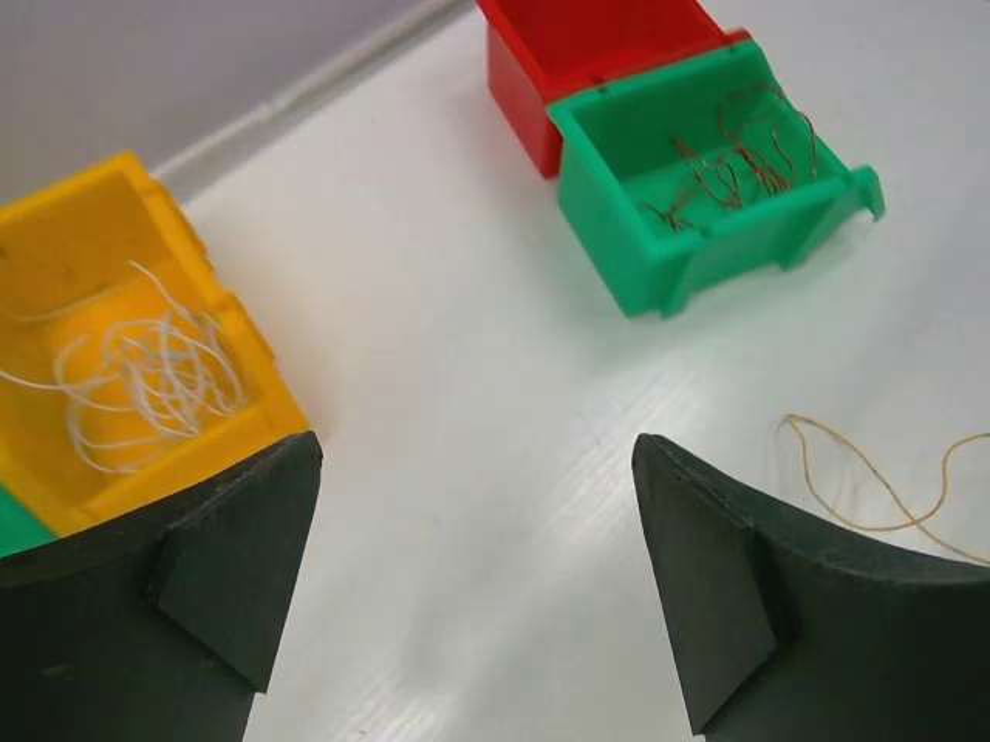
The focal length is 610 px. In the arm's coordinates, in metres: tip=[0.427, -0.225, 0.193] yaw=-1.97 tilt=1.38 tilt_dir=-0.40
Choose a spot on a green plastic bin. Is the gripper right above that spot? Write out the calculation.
Green plastic bin: at (627, 169)
Spot straight below the gripper: (494, 576)
Error right in the image ≈ 0.090 m
Error up in the image ≈ 0.256 m
Image right, in the arm's axes = (cos(yaw), sin(yaw)) = (cos(-1.97), sin(-1.97)) = (-0.389, -0.921)
Image up, in the arm's axes = (-sin(yaw), cos(yaw)) = (0.921, -0.389)
Move = error right × image right + error up × image up = 0.090 × (-0.389, -0.921) + 0.256 × (0.921, -0.389) = (0.201, -0.182) m
Goal = tip + move = (0.427, -0.225) + (0.201, -0.182) = (0.628, -0.407) m
Length of the move = √(0.201² + (-0.182)²) = 0.271 m
Lined up (within 0.02 m)? 0.271 ≥ 0.02, so no
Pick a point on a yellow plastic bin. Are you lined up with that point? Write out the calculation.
Yellow plastic bin: at (70, 238)
Spot straight below the gripper: (494, 576)
Error right in the image ≈ -0.235 m
Error up in the image ≈ 0.171 m
Image right, in the arm's axes = (cos(yaw), sin(yaw)) = (cos(-1.97), sin(-1.97)) = (-0.389, -0.921)
Image up, in the arm's axes = (-sin(yaw), cos(yaw)) = (0.921, -0.389)
Move = error right × image right + error up × image up = -0.235 × (-0.389, -0.921) + 0.171 × (0.921, -0.389) = (0.249, 0.150) m
Goal = tip + move = (0.427, -0.225) + (0.249, 0.150) = (0.676, -0.075) m
Length of the move = √(0.249² + 0.150²) = 0.291 m
Lined up (within 0.02 m)? 0.291 ≥ 0.02, so no
